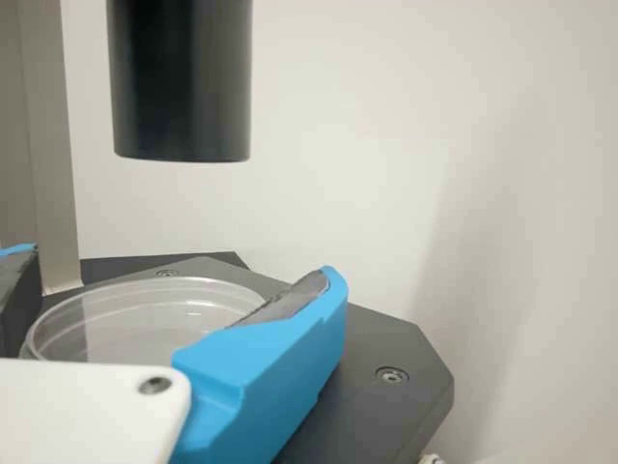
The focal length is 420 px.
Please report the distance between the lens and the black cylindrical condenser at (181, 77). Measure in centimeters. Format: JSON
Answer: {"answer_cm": 12.9}
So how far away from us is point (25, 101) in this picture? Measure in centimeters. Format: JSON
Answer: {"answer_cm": 21.3}
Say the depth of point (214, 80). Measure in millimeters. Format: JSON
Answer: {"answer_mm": 133}
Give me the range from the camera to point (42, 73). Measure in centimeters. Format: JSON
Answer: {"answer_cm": 21.7}
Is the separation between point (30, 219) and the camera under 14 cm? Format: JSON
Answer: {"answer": false}
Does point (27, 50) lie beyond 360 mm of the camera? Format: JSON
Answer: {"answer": false}
